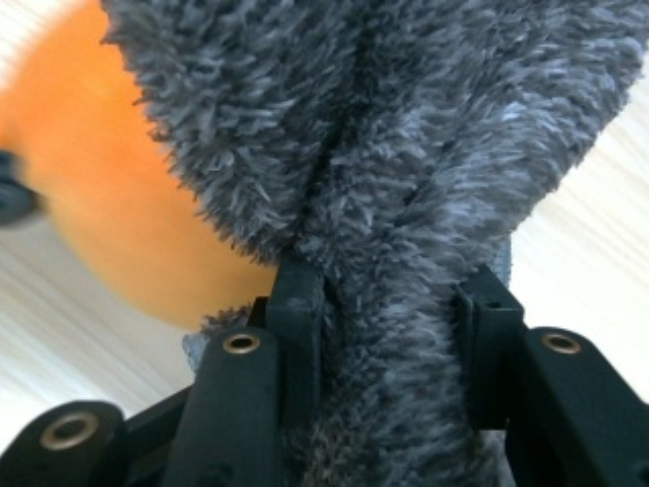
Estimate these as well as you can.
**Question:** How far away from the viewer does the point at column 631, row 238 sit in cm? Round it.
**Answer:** approx. 25 cm

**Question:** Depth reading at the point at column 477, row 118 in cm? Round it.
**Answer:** approx. 8 cm

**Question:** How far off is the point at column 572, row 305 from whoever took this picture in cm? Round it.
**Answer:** approx. 23 cm

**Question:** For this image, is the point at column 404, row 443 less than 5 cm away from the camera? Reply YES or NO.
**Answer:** NO

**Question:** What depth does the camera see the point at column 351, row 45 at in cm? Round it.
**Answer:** approx. 7 cm

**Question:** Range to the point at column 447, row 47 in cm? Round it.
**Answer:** approx. 7 cm

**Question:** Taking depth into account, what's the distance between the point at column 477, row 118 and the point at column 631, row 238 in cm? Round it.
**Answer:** approx. 23 cm

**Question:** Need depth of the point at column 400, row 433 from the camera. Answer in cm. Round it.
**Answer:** approx. 8 cm

